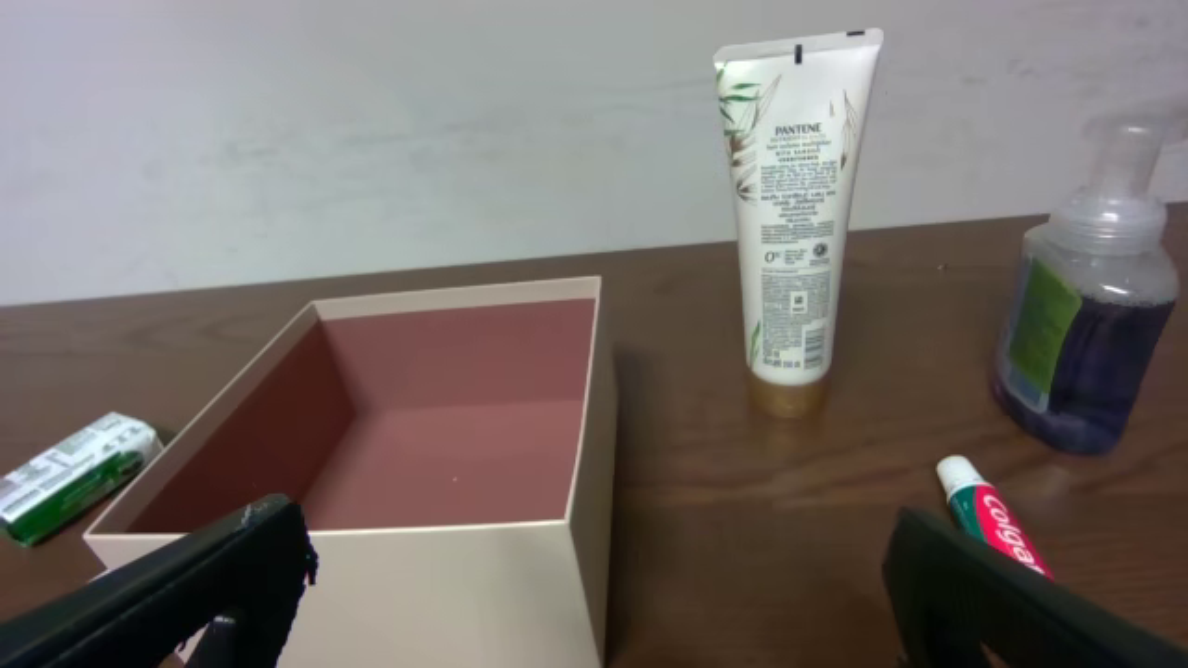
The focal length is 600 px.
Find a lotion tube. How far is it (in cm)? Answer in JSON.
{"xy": [793, 205], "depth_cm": 30.8}
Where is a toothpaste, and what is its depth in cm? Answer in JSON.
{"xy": [994, 520], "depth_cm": 26.3}
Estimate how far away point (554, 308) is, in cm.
37.2
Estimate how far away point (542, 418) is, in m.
0.40
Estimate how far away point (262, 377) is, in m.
0.33
